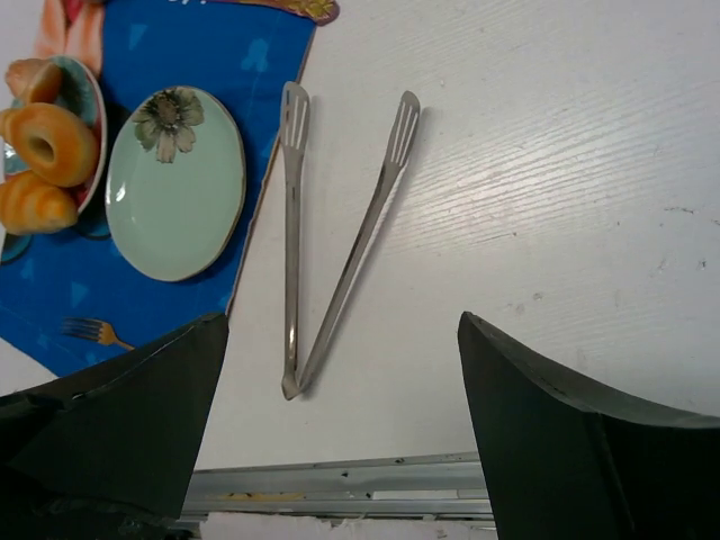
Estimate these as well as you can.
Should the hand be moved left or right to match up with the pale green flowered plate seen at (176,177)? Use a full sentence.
To line up with the pale green flowered plate seen at (176,177), the gripper must shift left.
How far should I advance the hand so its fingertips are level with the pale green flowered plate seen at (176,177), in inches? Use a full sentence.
The gripper's remaining advance to be level with the pale green flowered plate seen at (176,177) is 11.4 in.
